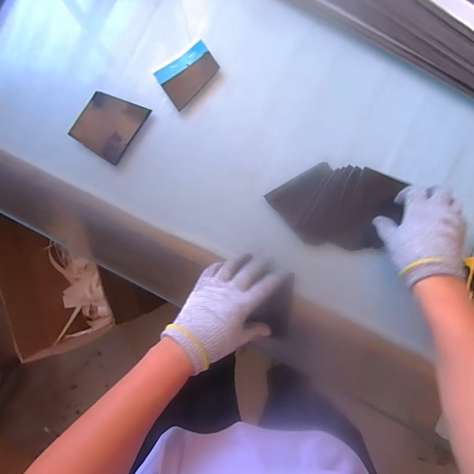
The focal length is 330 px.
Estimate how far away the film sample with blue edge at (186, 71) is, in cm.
50.3
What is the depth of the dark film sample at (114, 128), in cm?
50.3
